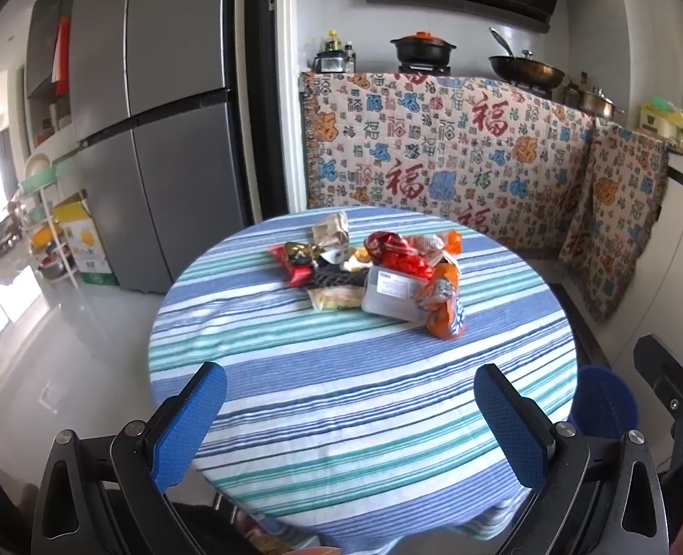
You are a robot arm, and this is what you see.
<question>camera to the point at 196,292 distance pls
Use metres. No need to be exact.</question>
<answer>Approximately 0.40 metres.</answer>
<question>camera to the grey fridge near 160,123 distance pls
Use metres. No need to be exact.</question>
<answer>Approximately 0.66 metres.</answer>
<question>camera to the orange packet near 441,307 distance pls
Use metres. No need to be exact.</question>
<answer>Approximately 0.29 metres.</answer>
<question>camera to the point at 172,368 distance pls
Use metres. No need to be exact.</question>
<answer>Approximately 0.29 metres.</answer>
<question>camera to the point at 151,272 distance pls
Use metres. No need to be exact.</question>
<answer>Approximately 1.01 metres.</answer>
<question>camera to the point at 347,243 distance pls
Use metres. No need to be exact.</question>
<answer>Approximately 0.49 metres.</answer>
